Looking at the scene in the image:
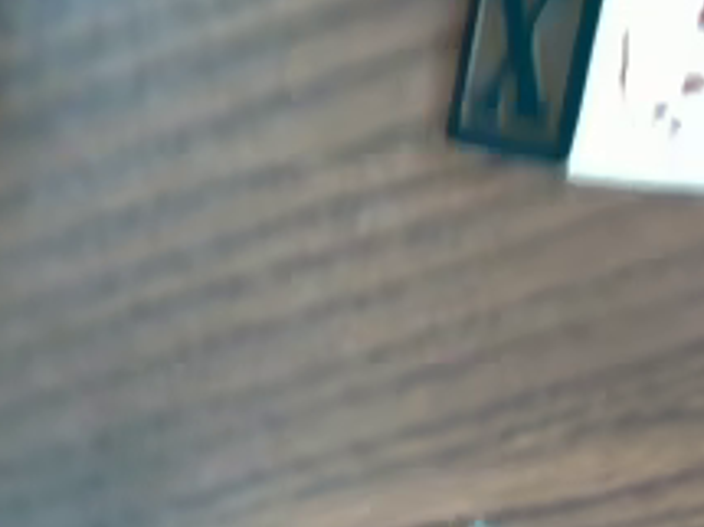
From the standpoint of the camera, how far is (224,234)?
0.15 metres

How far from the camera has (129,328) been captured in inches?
5.92

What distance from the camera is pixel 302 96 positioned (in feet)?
0.50

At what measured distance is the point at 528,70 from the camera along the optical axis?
5.82 inches

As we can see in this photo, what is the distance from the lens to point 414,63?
15.9 centimetres

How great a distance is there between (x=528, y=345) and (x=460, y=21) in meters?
0.05

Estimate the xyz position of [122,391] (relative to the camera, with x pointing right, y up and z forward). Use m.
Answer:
(-0.033, -0.019, 0.152)

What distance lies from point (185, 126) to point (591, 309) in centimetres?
7.3

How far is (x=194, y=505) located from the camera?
0.526ft

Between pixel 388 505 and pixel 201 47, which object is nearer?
pixel 201 47

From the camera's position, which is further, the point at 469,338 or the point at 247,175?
the point at 469,338

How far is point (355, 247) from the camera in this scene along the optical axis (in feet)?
0.53

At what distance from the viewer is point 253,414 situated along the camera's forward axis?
0.16 meters

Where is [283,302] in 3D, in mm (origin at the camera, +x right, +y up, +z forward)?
(-10, -6, 159)

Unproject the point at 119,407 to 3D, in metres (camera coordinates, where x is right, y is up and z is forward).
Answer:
(-0.034, -0.021, 0.152)

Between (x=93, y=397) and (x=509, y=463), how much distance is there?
0.07 meters

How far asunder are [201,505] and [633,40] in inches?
3.40

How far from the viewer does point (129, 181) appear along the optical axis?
0.479 feet

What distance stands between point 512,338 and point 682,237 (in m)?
0.03

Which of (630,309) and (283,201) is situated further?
(630,309)
